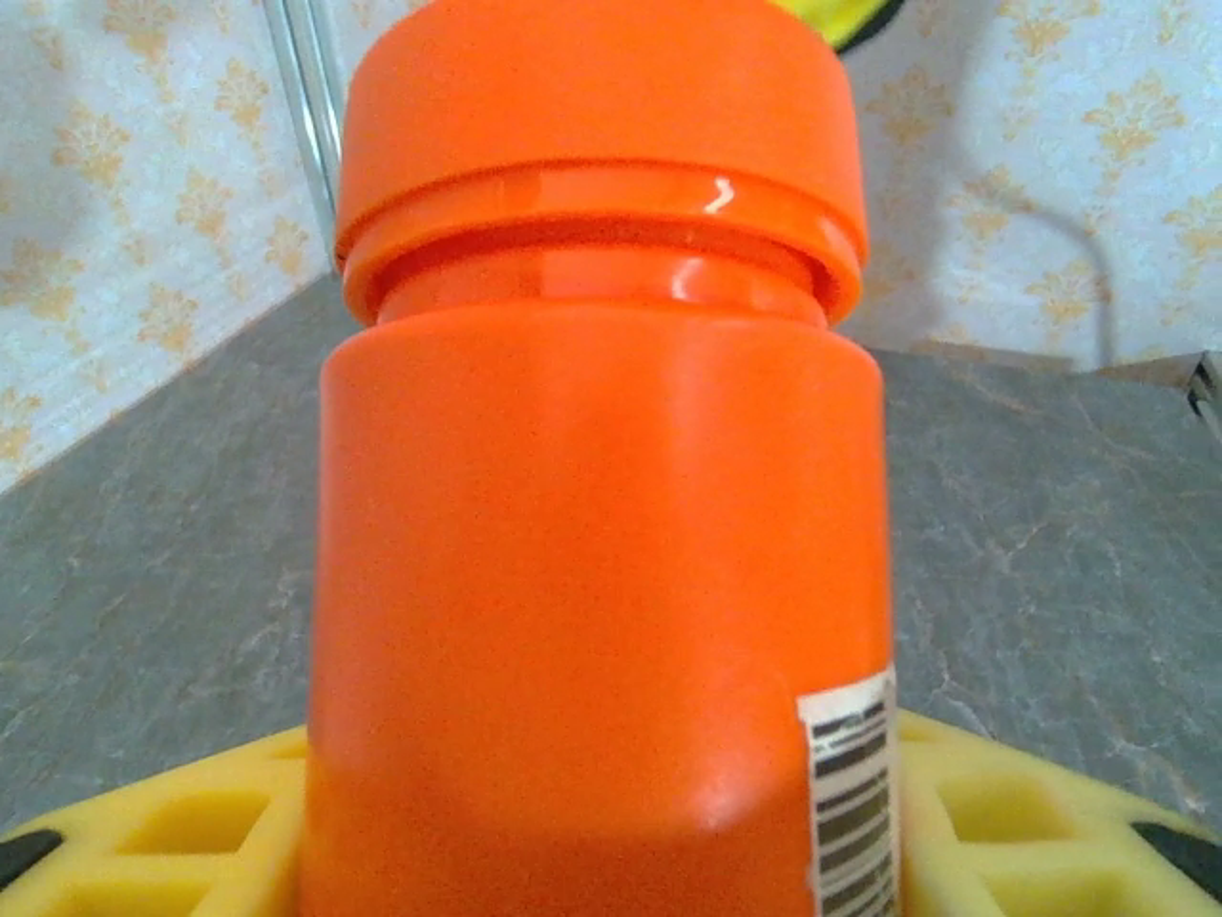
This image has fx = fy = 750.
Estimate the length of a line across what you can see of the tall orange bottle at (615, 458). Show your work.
Physical size: about 4.5 cm
Edge pixels: (323, 458), (883, 458)
Size in the image = 883 - 323 = 560 px
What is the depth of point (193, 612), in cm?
37.7
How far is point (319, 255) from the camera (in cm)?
71.1
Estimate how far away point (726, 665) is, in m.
0.049
